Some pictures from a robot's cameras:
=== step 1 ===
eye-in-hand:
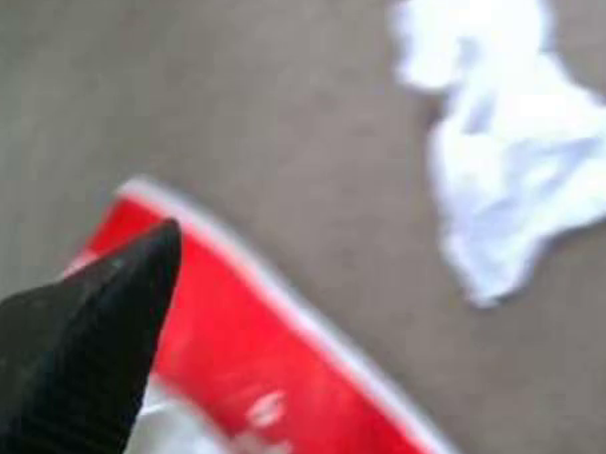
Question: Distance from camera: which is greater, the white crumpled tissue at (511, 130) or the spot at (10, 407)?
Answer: The white crumpled tissue at (511, 130)

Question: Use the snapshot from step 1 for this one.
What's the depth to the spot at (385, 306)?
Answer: Approximately 26 centimeters

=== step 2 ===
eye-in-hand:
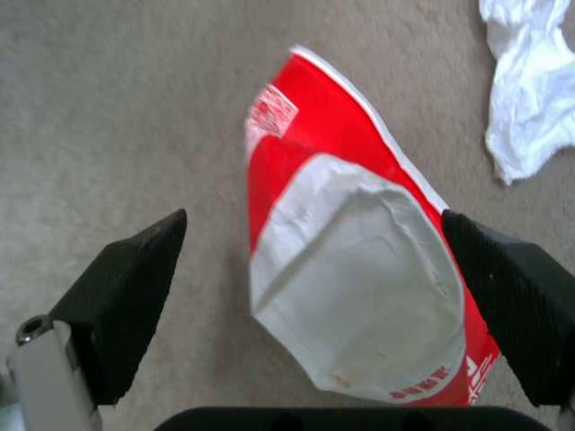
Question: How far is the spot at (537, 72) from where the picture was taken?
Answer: Approximately 18 centimeters

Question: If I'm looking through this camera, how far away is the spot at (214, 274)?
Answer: Approximately 17 centimeters

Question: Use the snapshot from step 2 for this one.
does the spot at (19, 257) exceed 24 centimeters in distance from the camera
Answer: No

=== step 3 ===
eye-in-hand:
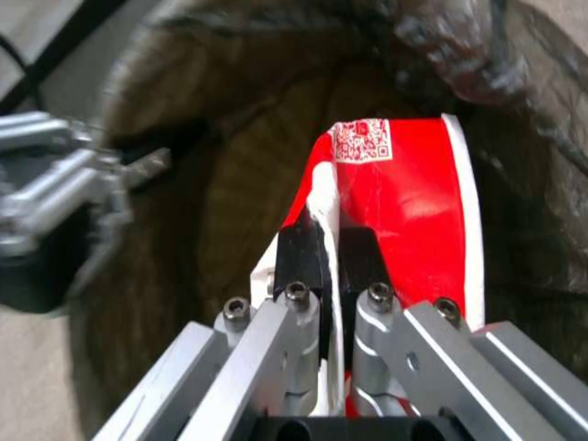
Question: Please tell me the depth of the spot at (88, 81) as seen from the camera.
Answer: Approximately 73 centimeters

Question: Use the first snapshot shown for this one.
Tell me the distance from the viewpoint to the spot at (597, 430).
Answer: Approximately 25 centimeters

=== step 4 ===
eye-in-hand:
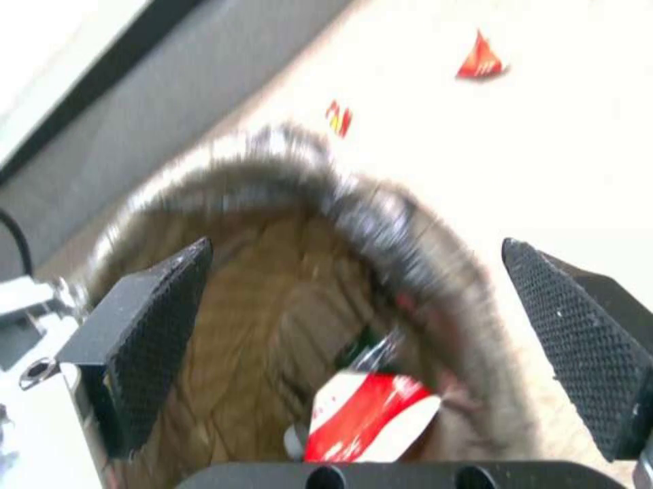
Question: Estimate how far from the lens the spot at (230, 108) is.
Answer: Approximately 88 centimeters

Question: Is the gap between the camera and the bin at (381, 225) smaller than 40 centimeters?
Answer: Yes

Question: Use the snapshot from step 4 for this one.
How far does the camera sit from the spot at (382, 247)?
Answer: Approximately 25 centimeters

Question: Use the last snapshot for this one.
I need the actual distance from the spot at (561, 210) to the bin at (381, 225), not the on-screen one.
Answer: Approximately 44 centimeters

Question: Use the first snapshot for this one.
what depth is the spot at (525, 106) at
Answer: Approximately 27 centimeters

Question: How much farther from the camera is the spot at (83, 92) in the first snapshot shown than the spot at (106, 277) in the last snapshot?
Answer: 7 centimeters

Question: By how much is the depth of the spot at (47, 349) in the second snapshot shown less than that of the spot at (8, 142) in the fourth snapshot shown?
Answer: 57 centimeters

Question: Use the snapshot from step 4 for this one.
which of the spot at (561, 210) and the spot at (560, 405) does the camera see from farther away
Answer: The spot at (561, 210)

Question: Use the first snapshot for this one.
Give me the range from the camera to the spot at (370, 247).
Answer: Approximately 27 centimeters

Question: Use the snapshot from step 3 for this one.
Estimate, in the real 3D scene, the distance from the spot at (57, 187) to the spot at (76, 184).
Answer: Approximately 1 centimeter

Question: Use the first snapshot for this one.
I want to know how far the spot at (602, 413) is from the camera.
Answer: Approximately 25 centimeters

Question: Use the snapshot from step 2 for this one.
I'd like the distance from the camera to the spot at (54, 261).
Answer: Approximately 16 centimeters

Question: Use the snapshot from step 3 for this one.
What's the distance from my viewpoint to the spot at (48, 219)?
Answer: Approximately 16 centimeters

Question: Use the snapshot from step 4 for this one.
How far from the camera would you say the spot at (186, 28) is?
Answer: Approximately 73 centimeters

